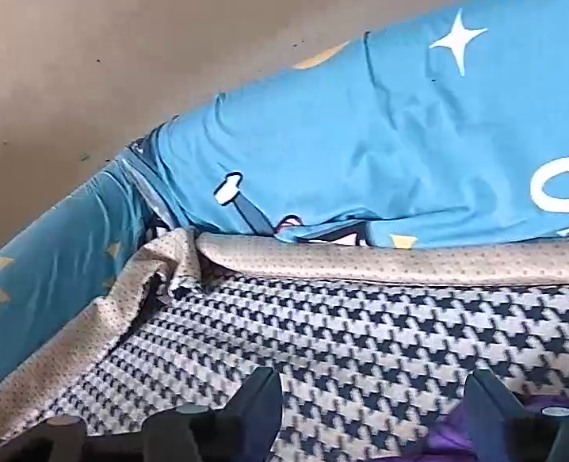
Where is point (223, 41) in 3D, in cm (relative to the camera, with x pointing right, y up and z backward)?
(-14.0, 40.8, -123.5)

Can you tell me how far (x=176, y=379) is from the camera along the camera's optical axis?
507 millimetres

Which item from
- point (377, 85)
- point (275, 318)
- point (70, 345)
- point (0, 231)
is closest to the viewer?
point (377, 85)

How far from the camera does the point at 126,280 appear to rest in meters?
0.69

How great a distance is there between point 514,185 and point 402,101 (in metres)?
0.10

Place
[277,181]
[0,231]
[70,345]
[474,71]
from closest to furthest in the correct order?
[474,71] < [277,181] < [70,345] < [0,231]

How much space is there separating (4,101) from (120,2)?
31.5 centimetres

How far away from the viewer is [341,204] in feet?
1.65

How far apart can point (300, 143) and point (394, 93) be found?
123 millimetres

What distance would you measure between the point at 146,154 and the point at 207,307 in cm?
25.5

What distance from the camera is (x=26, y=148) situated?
1127 millimetres

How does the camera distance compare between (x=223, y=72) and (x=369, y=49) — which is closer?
(x=369, y=49)

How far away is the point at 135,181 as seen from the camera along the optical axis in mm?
743

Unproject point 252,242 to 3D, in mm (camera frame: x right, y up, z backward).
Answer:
(-33, -11, -606)

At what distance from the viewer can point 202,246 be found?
670mm

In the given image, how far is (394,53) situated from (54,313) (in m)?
0.49

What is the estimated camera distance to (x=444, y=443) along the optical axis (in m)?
0.26

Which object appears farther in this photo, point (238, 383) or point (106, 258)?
point (106, 258)

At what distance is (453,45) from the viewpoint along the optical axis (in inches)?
14.76

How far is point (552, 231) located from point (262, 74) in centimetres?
100.5

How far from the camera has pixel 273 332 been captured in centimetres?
48.6

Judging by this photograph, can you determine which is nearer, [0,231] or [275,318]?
[275,318]

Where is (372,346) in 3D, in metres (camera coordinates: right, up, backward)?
(0.059, -0.079, -0.394)
